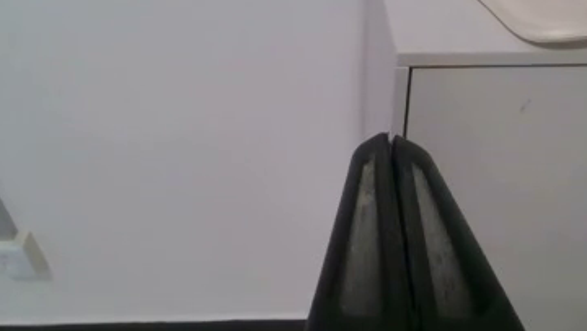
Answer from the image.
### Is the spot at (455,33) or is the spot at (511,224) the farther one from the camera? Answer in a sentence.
Measured from the camera, the farther of the spot at (455,33) and the spot at (511,224) is the spot at (511,224).

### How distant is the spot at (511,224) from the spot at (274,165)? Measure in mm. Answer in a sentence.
Taking depth into account, the spot at (274,165) and the spot at (511,224) are 343 millimetres apart.

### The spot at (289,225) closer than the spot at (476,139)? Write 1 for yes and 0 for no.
0

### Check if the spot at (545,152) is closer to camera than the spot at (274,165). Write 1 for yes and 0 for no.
1

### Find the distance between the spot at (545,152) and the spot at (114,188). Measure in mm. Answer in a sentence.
The 3D distance between the spot at (545,152) and the spot at (114,188) comes to 537 millimetres.

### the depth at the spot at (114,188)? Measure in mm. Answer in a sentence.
The z-distance from the camera to the spot at (114,188) is 701 millimetres.

